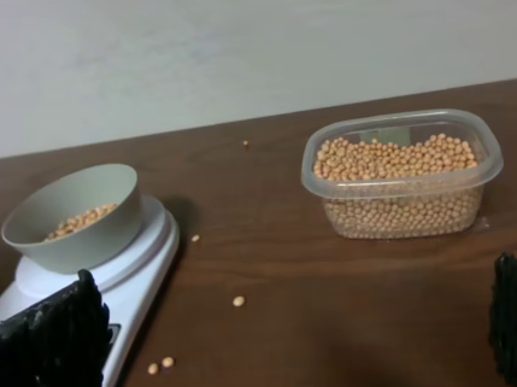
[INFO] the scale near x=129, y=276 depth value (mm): 335
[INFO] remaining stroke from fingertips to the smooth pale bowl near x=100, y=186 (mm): 280
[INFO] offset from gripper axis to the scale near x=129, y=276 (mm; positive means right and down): -137, 153
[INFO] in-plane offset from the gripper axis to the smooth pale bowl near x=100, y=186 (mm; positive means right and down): -193, 110
